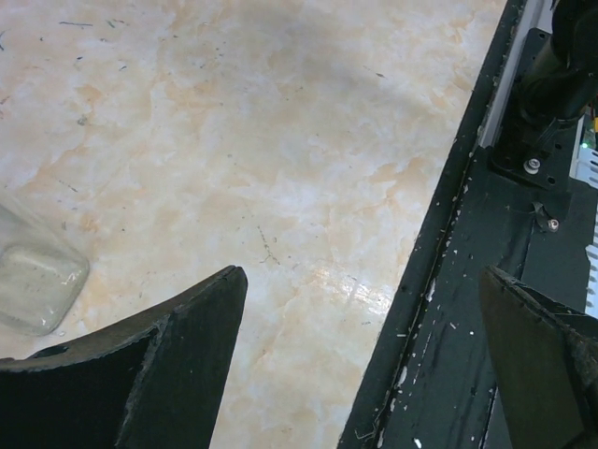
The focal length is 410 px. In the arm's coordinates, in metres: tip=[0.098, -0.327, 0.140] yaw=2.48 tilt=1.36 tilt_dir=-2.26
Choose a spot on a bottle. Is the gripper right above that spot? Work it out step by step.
Bottle: pixel (21, 268)
Spot straight below the gripper: (329, 346)
Error right in the picture ≈ -0.194 m
Error up in the picture ≈ 0.038 m
Picture right, in the arm's axes = (cos(yaw), sin(yaw)) = (cos(2.48), sin(2.48)) = (-0.789, 0.614)
Picture up, in the arm's axes = (-sin(yaw), cos(yaw)) = (-0.614, -0.789)
Move = error right · picture right + error up · picture up = -0.194 · (-0.789, 0.614) + 0.038 · (-0.614, -0.789) = (0.130, -0.149) m
Goal = tip + move = (0.098, -0.327) + (0.130, -0.149) = (0.228, -0.476) m
Distance to move = √(0.130² + (-0.149)²) = 0.198 m
Lined up (within 0.02 m)? 0.198 ≥ 0.02, so no
